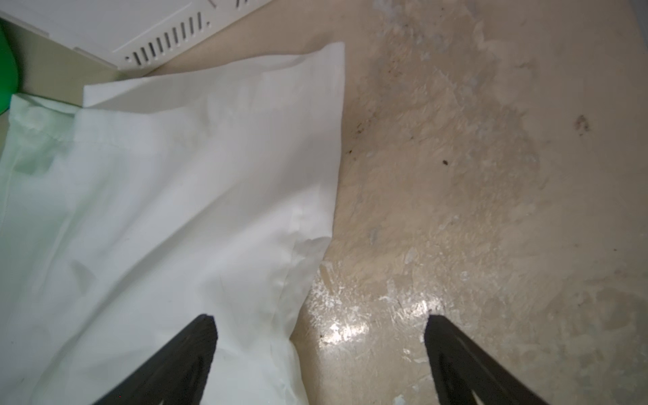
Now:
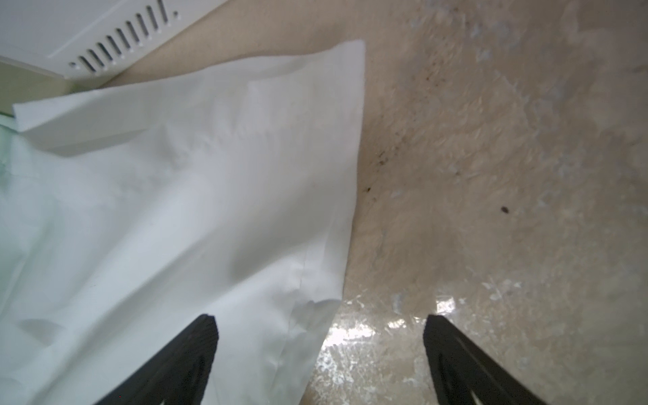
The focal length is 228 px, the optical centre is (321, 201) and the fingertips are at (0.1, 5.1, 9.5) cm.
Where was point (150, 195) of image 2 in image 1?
[184, 156]
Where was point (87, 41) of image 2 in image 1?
[142, 41]
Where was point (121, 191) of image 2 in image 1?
[162, 152]
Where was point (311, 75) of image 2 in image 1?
[307, 68]
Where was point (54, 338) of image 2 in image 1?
[89, 289]
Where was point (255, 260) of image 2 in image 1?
[265, 207]
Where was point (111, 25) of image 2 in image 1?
[162, 30]
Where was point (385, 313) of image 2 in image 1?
[364, 245]
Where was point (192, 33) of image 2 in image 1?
[217, 38]
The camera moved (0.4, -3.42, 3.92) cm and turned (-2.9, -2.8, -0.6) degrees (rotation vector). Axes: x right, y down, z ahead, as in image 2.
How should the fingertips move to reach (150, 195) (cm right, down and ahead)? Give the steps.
Same point in image 1: (184, 156)
Lens distortion: small, but non-square pixels can throw off triangulation
Estimated depth: about 12.3 cm
Right of the camera = (x - centre x) * depth / focal length = (150 - 321) * 12.3 / 228 = -9.2 cm
Down from the camera = (y - centre y) * depth / focal length = (195 - 201) * 12.3 / 228 = -0.3 cm
Offset = (right, down, depth) - fingertips = (-9.2, -0.3, 12.3) - (0.1, 5.1, 9.5) = (-9.3, -5.4, 2.8) cm
Between the fingers? no
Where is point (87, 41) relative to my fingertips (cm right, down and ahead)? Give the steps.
Same point in image 1: (142, 41)
Lens distortion: small
Without the rotation = (142, 41) rotated by (2.9, 2.8, 0.6) degrees = (155, 28)
Disparity in x = 155 - 87 = 68 px
Pixels from centre = 155 - 321 = -166 px
Depth = (focal length * move right - pixels from centre * move ahead) / disparity = (228 * 0.4 - (-166) * 3.92) / 68 = (91.2 - (-650.72)) / 68 = 741.92 / 68 = 10.9 cm
Right of the camera: about -11.3 cm
Down from the camera: about -7.2 cm
Offset = (right, down, depth) - fingertips = (-11.3, -7.2, 10.9) - (0.1, 5.1, 9.5) = (-11.4, -12.3, 1.4) cm
Between the fingers? no
